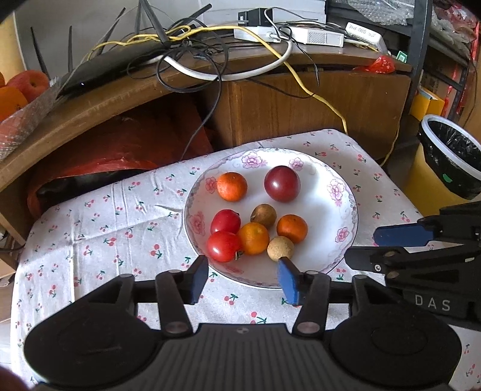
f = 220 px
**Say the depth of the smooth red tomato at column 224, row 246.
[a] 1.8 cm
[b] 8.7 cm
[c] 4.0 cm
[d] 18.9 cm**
[d] 18.9 cm

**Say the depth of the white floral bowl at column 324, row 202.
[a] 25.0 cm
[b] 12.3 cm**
[a] 25.0 cm

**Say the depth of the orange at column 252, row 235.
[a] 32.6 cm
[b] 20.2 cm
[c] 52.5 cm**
[b] 20.2 cm

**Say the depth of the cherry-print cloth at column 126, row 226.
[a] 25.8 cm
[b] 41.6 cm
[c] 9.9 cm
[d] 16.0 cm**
[a] 25.8 cm

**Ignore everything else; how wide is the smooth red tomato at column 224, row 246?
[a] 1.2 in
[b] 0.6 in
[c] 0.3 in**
[a] 1.2 in

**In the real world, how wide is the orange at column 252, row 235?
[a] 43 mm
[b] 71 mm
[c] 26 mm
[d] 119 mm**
[c] 26 mm

